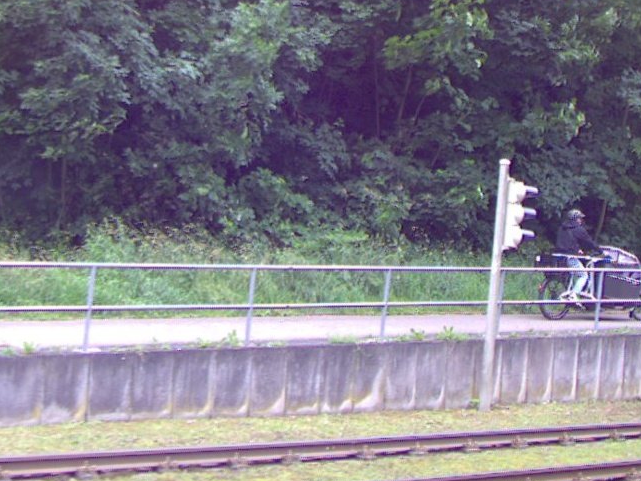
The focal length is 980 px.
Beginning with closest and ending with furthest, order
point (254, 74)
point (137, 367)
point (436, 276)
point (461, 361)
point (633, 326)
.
point (137, 367) → point (461, 361) → point (633, 326) → point (254, 74) → point (436, 276)

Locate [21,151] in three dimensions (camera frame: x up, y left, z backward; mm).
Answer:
(1475, 5144, -16433)

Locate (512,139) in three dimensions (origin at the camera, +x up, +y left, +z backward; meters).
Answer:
(2.30, -4.47, -23.89)

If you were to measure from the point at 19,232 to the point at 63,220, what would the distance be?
83 cm

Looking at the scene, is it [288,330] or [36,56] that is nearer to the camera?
[288,330]

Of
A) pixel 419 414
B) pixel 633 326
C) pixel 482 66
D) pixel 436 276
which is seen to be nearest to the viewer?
pixel 419 414

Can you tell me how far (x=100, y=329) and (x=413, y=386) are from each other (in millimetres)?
4097

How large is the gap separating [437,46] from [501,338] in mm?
6162

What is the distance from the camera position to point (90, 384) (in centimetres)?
1001

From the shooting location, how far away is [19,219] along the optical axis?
1711 centimetres

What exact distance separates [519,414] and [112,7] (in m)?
8.57

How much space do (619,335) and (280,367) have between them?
19.7ft

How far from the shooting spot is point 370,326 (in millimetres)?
12754

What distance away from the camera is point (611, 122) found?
872 inches

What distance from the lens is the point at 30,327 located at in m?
10.9

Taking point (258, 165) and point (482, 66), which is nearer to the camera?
point (258, 165)

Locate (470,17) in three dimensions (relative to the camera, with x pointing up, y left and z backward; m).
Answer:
(3.75, -2.57, -17.57)

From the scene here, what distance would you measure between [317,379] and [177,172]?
5360 millimetres

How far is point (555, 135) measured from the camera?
2230cm

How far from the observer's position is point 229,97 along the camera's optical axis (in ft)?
50.8

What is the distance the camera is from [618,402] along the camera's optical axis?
13.8m

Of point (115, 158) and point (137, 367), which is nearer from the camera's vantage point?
point (137, 367)

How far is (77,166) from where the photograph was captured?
1649 centimetres
